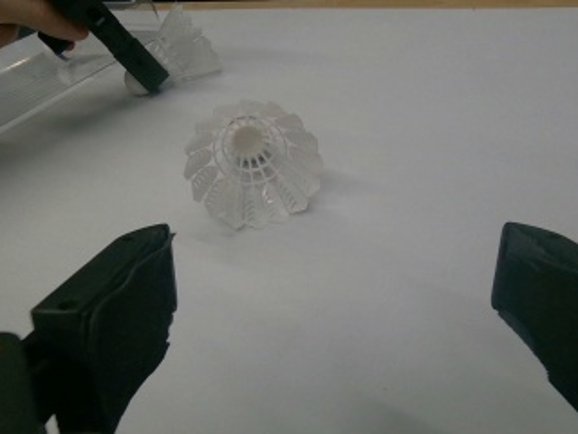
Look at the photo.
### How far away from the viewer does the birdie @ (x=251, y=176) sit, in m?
~0.194 metres

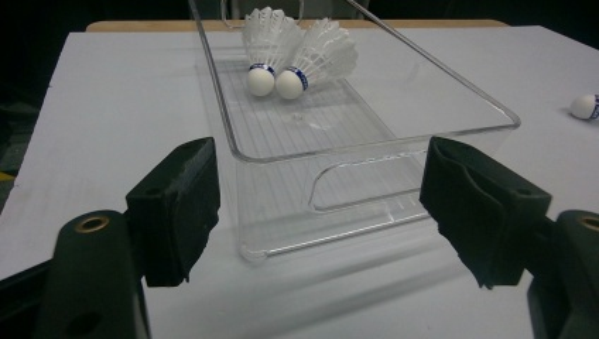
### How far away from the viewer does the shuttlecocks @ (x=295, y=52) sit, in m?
~0.294 metres

